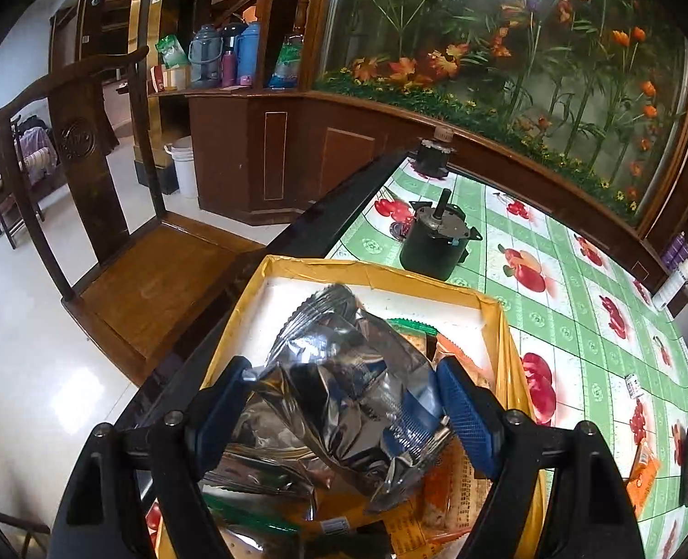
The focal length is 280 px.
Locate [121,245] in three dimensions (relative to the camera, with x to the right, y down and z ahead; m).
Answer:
(-0.595, -0.094, 0.573)

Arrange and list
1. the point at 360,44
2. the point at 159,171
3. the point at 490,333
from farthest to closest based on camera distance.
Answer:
the point at 159,171, the point at 360,44, the point at 490,333

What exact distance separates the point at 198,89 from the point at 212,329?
4.790 ft

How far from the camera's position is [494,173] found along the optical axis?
100.4 cm

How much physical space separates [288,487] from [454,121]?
1.27 meters

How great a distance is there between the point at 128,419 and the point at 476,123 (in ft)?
4.38

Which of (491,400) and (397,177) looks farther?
(397,177)

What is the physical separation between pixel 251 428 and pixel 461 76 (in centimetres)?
127.6

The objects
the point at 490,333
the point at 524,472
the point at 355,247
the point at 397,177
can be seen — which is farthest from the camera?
the point at 397,177

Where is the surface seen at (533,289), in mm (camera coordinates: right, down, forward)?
(236, 11, 292)

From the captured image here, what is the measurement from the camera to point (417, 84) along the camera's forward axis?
93.5cm

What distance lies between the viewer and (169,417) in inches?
2.61

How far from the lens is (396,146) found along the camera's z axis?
1099 mm

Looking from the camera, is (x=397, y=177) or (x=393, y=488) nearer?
(x=393, y=488)

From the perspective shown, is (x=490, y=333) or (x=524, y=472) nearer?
(x=524, y=472)

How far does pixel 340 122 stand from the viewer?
111.4 centimetres

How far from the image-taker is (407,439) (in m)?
0.09

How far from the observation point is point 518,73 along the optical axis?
746 mm

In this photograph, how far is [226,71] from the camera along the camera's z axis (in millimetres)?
1019

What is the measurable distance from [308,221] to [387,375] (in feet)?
0.77

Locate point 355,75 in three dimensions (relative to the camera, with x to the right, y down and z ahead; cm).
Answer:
(5.0, -90.3, 100.2)

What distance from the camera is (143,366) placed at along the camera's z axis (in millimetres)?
397

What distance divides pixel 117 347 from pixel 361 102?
1.19 m
